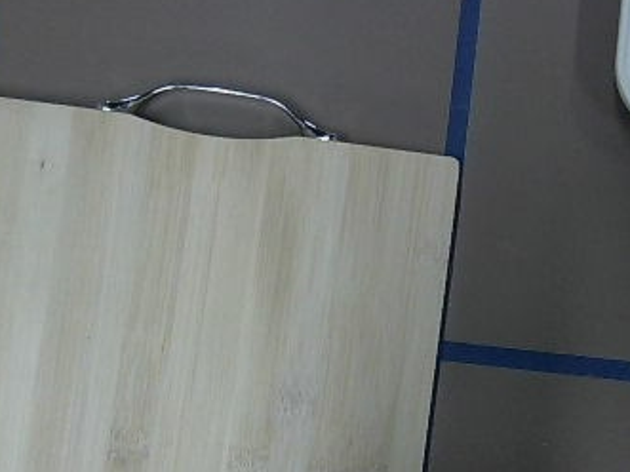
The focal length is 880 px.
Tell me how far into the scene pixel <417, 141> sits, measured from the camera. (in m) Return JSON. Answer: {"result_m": 0.439}
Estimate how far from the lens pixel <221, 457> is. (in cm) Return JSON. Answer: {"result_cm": 42.0}
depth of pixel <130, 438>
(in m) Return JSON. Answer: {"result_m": 0.423}
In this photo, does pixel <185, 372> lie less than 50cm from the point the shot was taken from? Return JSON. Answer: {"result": true}
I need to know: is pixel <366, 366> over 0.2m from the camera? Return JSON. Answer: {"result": true}
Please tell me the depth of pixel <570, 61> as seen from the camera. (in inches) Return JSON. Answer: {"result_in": 17.3}
